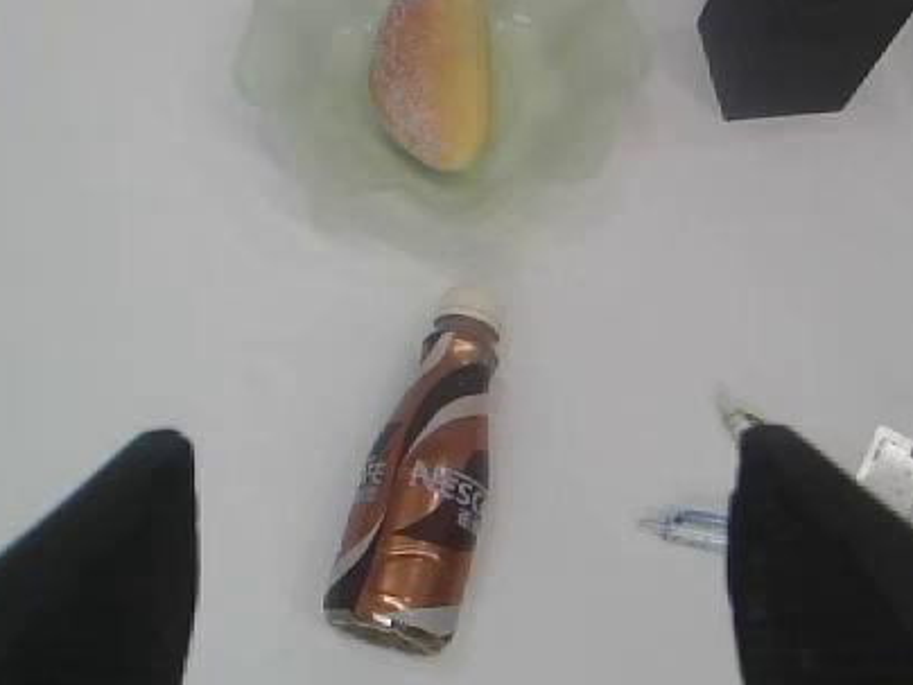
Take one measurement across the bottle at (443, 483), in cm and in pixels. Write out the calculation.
Physical size ≈ 5.6 cm
Endpoints: (366, 460), (487, 496)
Size in pixels = √((487 - 366)² + (496 - 460)²) = 126 px
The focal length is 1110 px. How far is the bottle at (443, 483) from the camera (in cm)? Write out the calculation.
Distance = focal length · physical size / size in pixels = 1110 · 5.6 / 126 = 49.3 cm
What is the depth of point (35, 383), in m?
0.549
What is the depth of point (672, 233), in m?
0.604
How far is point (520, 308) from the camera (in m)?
0.579
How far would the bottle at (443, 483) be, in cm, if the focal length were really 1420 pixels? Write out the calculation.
Distance = focal length · physical size / size in pixels = 1420 · 5.6 / 126 = 63.1 cm
